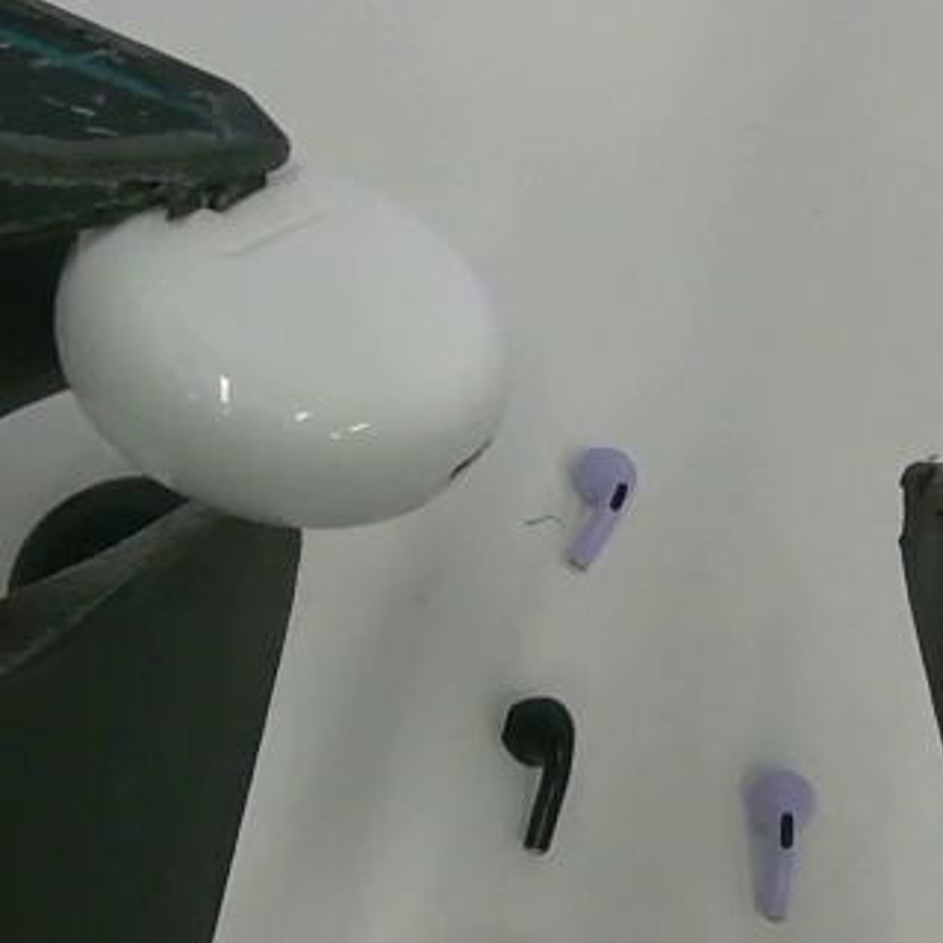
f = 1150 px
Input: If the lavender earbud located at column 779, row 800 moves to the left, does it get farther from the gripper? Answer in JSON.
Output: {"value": false}
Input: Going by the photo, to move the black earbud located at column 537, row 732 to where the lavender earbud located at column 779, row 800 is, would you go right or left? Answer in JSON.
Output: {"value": "right"}
